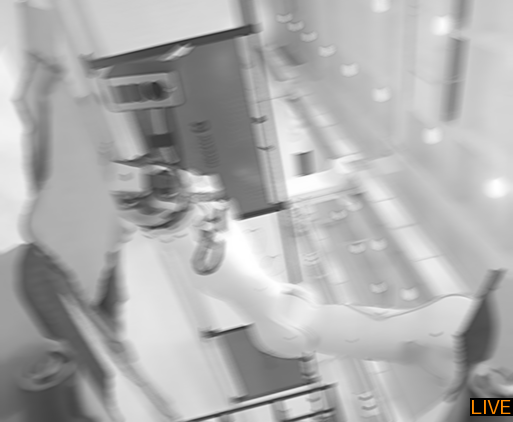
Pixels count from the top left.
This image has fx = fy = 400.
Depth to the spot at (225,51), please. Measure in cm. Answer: 299 cm
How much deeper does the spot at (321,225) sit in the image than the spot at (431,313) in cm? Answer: 657 cm
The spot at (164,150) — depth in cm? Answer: 46 cm
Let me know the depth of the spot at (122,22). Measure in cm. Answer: 285 cm
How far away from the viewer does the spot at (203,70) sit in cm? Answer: 304 cm
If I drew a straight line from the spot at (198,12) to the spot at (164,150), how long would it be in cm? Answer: 271 cm
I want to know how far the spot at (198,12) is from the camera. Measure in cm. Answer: 283 cm
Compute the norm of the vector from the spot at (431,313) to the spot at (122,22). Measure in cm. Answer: 291 cm
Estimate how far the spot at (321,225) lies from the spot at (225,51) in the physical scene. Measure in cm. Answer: 462 cm
